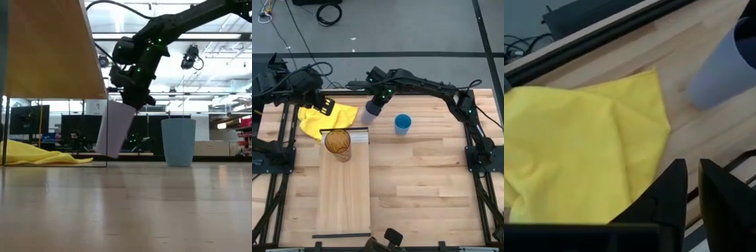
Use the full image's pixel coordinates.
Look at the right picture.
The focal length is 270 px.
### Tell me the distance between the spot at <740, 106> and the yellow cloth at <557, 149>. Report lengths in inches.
About 11.6 in.

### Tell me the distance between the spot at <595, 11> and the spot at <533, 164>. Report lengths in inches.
About 24.6 in.

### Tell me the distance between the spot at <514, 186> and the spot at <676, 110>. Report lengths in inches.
About 9.9 in.

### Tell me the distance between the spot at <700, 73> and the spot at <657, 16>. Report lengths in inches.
About 5.9 in.

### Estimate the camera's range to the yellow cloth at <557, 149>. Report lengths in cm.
About 41.0 cm.

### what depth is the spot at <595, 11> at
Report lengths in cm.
About 86.4 cm.

